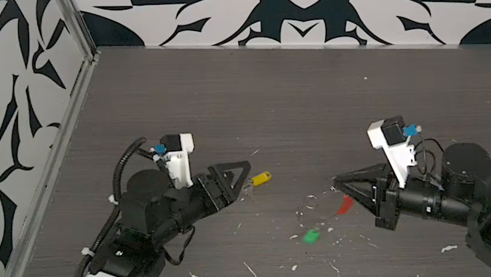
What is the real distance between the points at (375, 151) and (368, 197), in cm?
9.0
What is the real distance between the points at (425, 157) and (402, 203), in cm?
7.2
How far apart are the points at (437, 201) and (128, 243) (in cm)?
43.5
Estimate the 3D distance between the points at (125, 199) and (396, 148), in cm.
36.9
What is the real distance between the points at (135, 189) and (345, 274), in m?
0.449
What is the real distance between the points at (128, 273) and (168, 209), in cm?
9.7
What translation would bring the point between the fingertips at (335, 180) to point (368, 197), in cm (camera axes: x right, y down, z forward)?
4.8, 2.3, -1.2
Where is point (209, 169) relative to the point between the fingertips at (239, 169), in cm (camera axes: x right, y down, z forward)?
-4.0, -1.3, -7.8
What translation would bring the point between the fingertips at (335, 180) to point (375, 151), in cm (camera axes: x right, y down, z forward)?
4.8, -5.3, -6.2
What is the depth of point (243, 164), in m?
0.760
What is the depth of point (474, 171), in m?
0.537
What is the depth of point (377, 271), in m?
0.858
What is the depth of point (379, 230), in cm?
90.7
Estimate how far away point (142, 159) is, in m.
0.716
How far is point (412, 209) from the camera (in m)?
0.618
